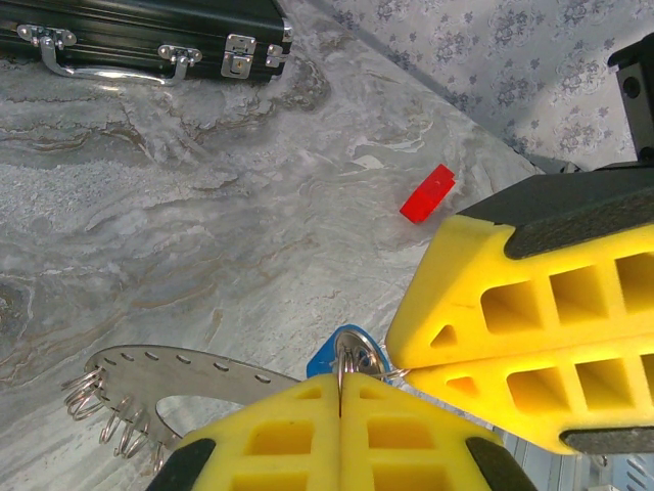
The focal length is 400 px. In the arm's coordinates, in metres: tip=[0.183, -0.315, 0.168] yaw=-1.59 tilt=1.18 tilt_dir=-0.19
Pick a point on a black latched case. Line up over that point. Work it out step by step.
Black latched case: at (157, 41)
Going straight down, the gripper lands: below the picture
Gap right in the picture: about -0.119 m
Gap up in the picture: about 0.308 m
Picture right, in the arm's axes = (cos(yaw), sin(yaw)) = (cos(-1.59), sin(-1.59)) = (-0.019, -1.000)
Picture up, in the arm's axes = (-sin(yaw), cos(yaw)) = (1.000, -0.019)
Move = gap right * picture right + gap up * picture up = -0.119 * (-0.019, -1.000) + 0.308 * (1.000, -0.019) = (0.310, 0.113) m
New position = tip + move = (0.183, -0.315) + (0.310, 0.113) = (0.493, -0.202) m
Distance to move = sqrt(0.310^2 + 0.113^2) = 0.330 m
Lined up to begin with (within 0.02 m)? 0.330 >= 0.02, so no
